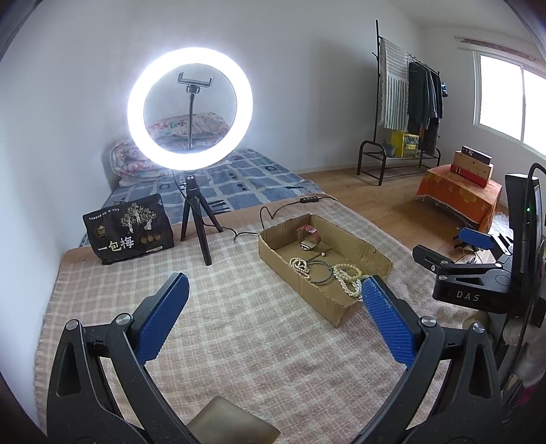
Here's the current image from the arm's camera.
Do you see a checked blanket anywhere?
Yep.

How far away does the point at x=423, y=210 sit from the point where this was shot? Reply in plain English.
The distance between the lens and the point at x=423, y=210 is 1359 millimetres.

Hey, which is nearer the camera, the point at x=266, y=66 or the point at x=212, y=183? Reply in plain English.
Of the point at x=212, y=183 and the point at x=266, y=66, the one nearer the lens is the point at x=212, y=183.

